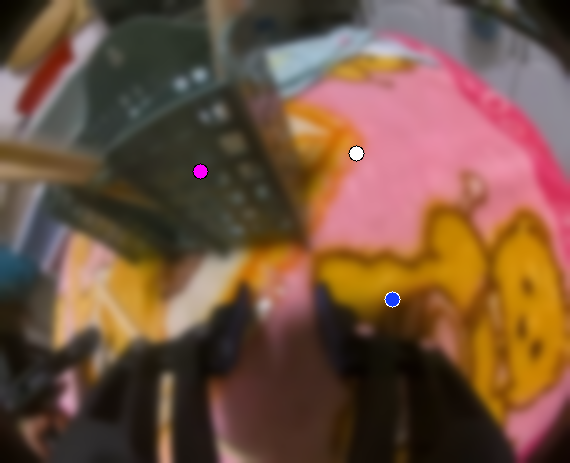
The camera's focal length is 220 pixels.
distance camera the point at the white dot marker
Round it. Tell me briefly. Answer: It's 15 cm away.
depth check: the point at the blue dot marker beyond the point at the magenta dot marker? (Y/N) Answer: Y
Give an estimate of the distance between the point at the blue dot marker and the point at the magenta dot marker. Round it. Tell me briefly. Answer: Best guess: 11 cm.
